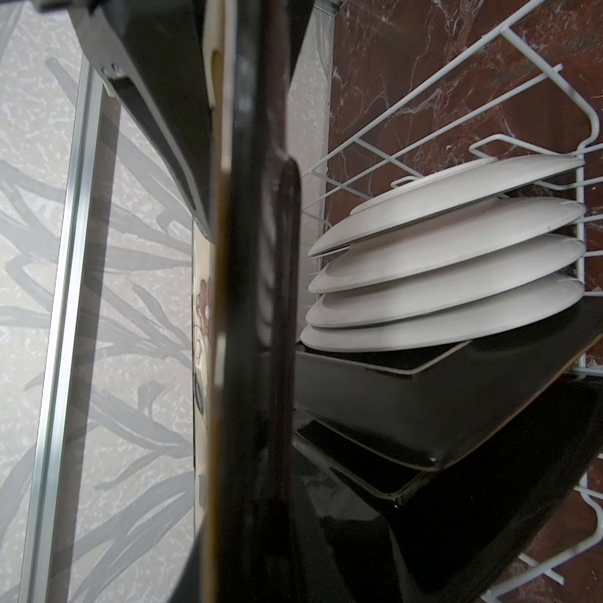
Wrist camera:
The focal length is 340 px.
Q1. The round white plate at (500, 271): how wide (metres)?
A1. approx. 0.021 metres

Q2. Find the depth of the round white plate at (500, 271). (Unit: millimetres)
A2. approx. 184 millimetres

